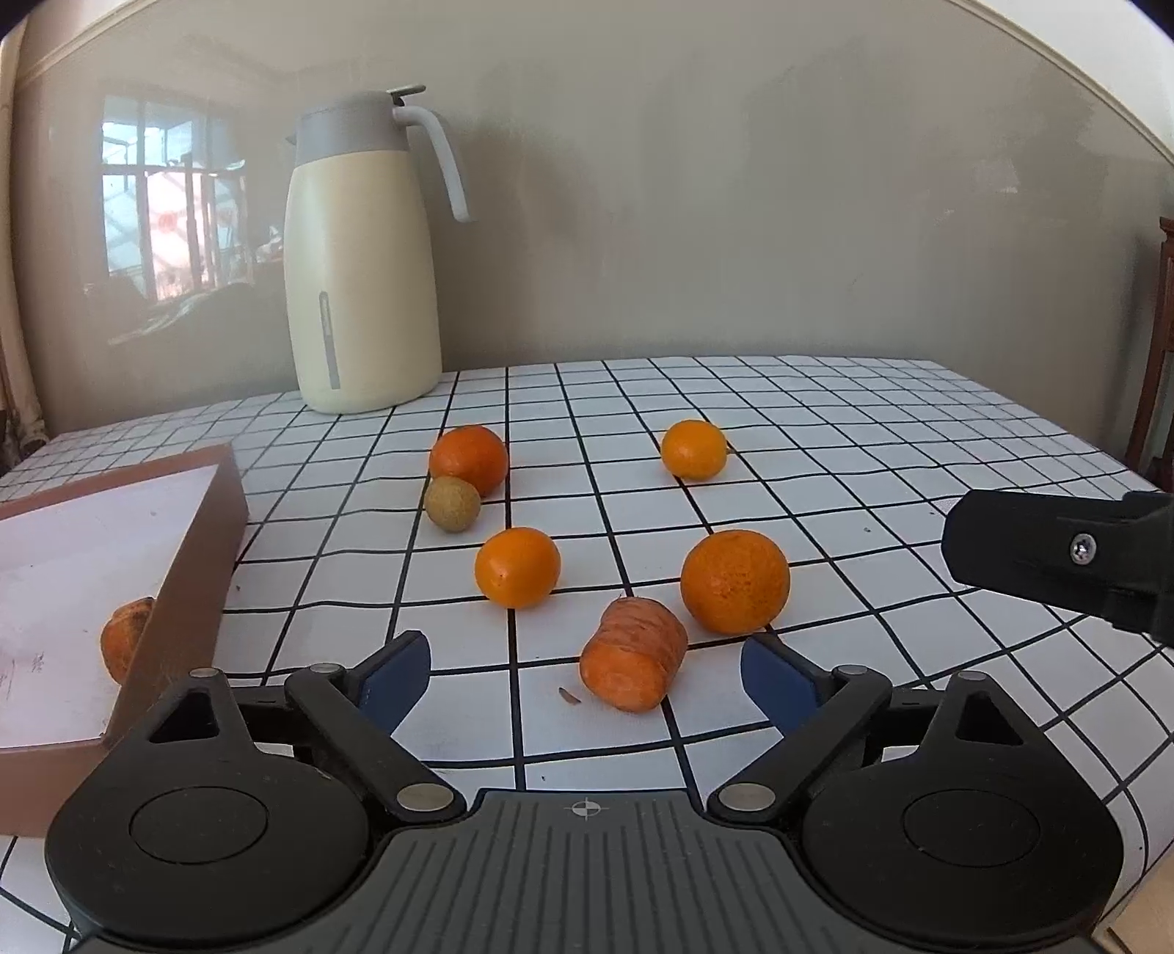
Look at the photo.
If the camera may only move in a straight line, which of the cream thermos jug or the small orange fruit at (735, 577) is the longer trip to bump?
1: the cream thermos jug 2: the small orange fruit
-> 1: the cream thermos jug
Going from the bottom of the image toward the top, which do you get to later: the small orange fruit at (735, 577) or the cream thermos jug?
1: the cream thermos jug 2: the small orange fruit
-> 1: the cream thermos jug
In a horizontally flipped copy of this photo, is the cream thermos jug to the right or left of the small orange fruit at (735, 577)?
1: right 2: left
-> 1: right
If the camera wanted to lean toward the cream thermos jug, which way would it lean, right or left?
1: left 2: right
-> 1: left
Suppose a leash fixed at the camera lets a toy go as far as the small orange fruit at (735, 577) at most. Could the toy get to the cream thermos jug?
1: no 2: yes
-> 1: no
